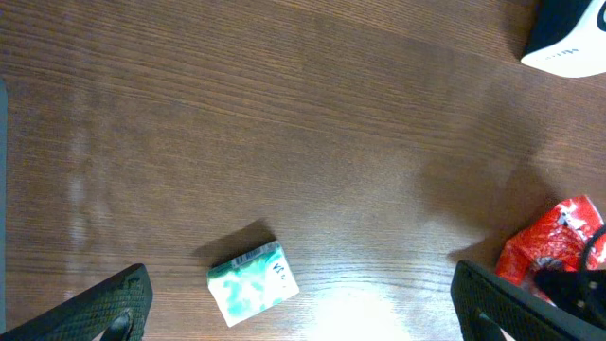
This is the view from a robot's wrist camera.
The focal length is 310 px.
Do you know how wide the green tissue pack is?
[A] 72 mm
[B] 47 mm
[C] 169 mm
[D] 110 mm
-> A
Distance from the red packet located at (547,245) to the green tissue pack located at (251,280)?
[A] 648 mm
[B] 337 mm
[C] 175 mm
-> B
Which of the red packet and the green tissue pack is at the front, depth-wise?
[A] the green tissue pack
[B] the red packet
-> A
